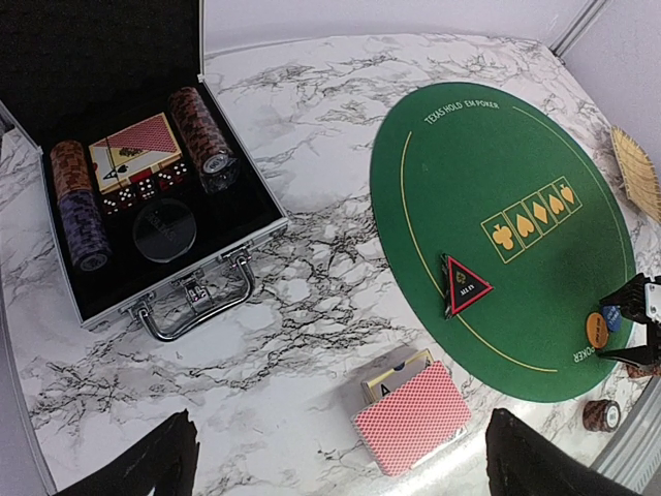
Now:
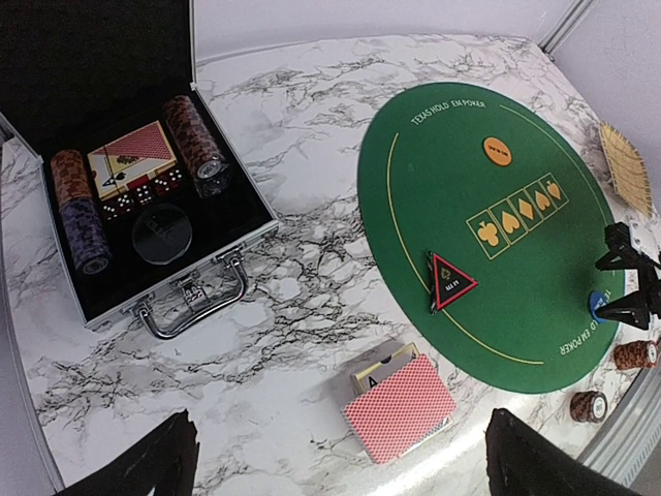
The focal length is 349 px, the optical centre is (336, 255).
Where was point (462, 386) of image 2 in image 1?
[475, 395]
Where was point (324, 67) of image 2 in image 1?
[336, 63]
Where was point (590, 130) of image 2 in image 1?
[601, 134]
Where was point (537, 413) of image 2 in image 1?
[550, 423]
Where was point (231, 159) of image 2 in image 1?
[239, 153]
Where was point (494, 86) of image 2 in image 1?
[506, 87]
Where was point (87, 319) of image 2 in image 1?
[83, 318]
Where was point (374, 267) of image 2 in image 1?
[387, 269]
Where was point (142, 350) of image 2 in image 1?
[140, 353]
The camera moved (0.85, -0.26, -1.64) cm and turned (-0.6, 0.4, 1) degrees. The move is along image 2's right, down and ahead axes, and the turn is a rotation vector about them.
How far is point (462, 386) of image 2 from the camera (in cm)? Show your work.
Same point in image 1: (475, 395)
Lens distortion: too large to triangulate
Estimated depth ≈ 33.0 cm
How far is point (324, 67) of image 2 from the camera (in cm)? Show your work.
Same point in image 1: (336, 63)
Lens distortion: too large to triangulate
Estimated depth ≈ 45.2 cm
